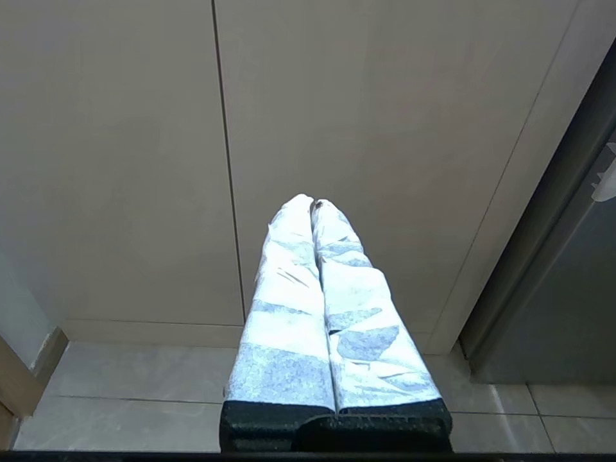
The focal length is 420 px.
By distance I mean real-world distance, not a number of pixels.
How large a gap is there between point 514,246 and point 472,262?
0.09 metres

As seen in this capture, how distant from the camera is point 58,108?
0.75 metres

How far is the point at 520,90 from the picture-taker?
0.71 m

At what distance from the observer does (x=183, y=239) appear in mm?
968

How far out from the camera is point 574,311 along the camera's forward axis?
900 millimetres

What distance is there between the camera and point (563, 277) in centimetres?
83.4

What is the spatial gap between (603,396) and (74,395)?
4.598 feet

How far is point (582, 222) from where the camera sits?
2.446ft

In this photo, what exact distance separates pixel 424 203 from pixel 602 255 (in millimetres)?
322

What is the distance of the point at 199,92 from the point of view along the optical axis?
728 millimetres

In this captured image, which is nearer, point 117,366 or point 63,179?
point 63,179

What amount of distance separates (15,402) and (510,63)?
138.7 centimetres

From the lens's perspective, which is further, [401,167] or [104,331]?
[104,331]

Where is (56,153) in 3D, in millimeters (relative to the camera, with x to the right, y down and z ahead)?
(-513, -159, 812)

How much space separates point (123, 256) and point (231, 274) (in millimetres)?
274

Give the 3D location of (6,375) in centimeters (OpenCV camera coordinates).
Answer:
(-80.2, 38.6, 103.5)

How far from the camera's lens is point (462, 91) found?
28.18 inches

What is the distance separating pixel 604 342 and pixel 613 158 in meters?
0.49

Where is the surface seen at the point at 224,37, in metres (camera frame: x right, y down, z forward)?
(-0.134, -0.311, 0.663)

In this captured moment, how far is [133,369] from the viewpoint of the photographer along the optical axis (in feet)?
3.88
